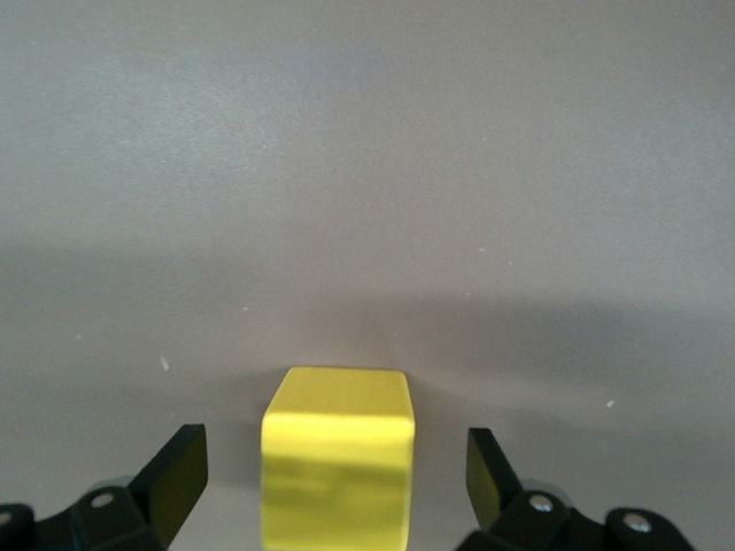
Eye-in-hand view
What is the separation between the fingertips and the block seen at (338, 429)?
2.1 cm.

